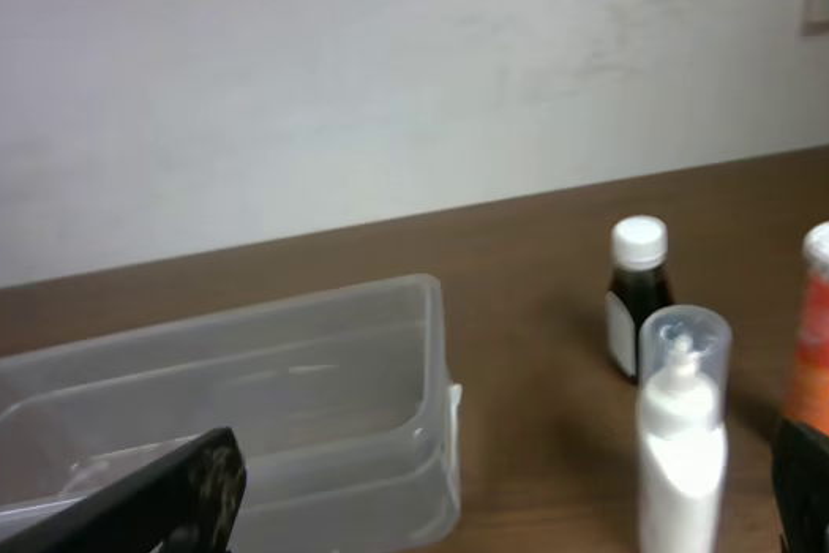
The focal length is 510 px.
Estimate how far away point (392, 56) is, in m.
0.543
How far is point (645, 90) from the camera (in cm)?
55.9
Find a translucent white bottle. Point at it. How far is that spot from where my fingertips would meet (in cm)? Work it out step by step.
Where the fingertips would meet: pixel (485, 456), depth ≈ 9.5 cm
Translucent white bottle: pixel (682, 430), depth ≈ 18.3 cm
Ahead = object depth − fingertip depth = 18.3 − 9.5 = 8.8 cm
Right of the fingertips ≈ 7.1 cm
Down from the fingertips ≈ 2.3 cm
Total distance = √(ahead² + right² + down²) = √(8.8² + 7.1² + 2.3²) = 11.5 cm
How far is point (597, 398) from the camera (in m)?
0.339
